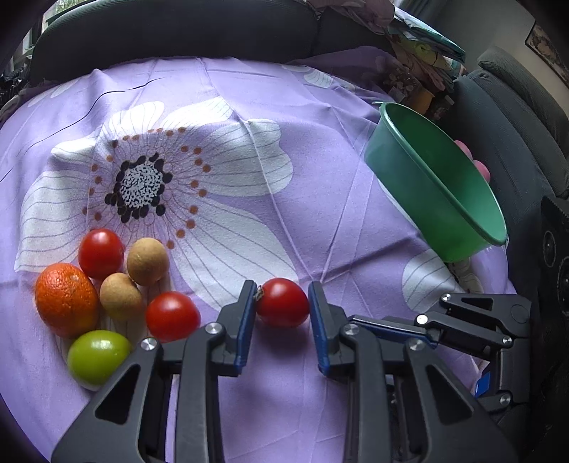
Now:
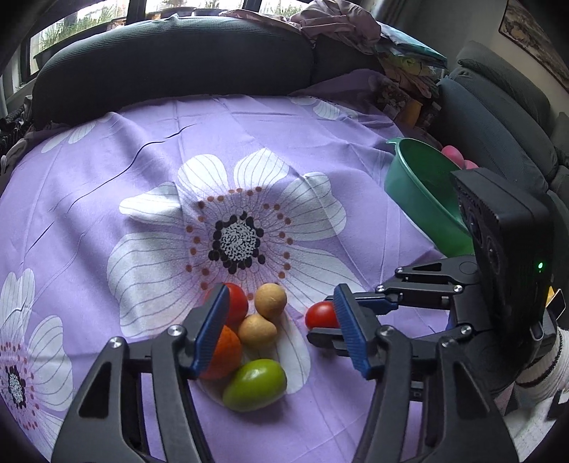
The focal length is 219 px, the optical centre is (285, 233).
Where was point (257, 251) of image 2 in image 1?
[157, 199]
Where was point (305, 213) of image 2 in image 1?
[232, 161]
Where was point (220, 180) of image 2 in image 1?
[149, 121]
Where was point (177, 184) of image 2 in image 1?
[104, 125]
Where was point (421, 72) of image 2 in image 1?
[436, 62]
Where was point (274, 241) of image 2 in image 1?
[182, 190]
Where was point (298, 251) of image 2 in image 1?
[211, 206]
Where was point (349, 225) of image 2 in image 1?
[293, 185]
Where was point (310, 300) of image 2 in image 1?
[210, 275]
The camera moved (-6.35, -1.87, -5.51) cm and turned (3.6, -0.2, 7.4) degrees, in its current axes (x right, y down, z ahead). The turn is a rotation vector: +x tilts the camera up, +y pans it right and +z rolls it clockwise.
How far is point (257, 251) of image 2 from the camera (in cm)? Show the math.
Same point in image 1: (157, 199)
Lens distortion: too large to triangulate
Depth by eye ≈ 18.5 cm
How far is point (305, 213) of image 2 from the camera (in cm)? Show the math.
Same point in image 1: (232, 161)
Lens distortion: small
Without the rotation = (232, 161) rotated by (-3.6, 0.2, -7.4) degrees = (226, 183)
Shift in x = 226 - 305 = -79 px
Pixels from centre = 226 - 285 = -59 px
Depth = (focal length × move right - pixels from centre × move ahead) / shift = (219 × (-6.35) - (-59) × (-5.51)) / (-79) = (-1390.65 - 325.09) / (-79) = -1715.74 / (-79) = 21.7 cm
